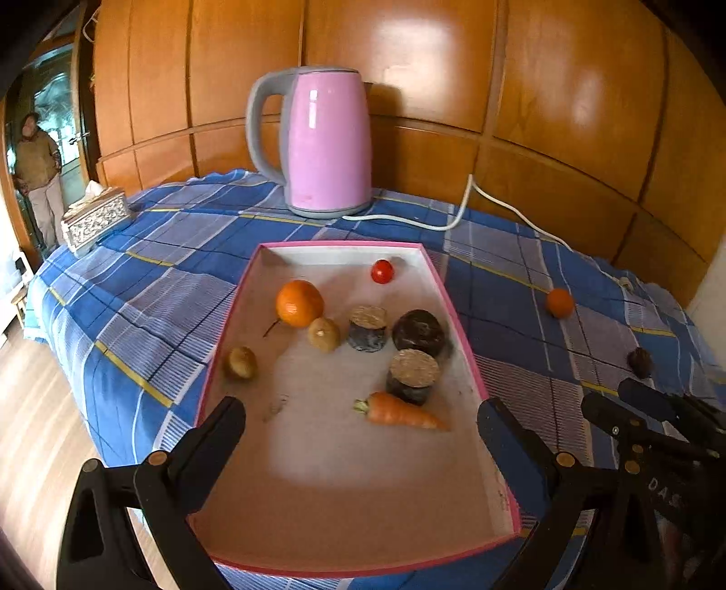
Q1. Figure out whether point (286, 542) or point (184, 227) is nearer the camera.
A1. point (286, 542)

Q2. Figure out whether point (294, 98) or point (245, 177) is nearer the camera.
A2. point (294, 98)

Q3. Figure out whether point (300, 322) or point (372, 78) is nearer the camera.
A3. point (300, 322)

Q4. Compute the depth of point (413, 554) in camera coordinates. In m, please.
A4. 0.118

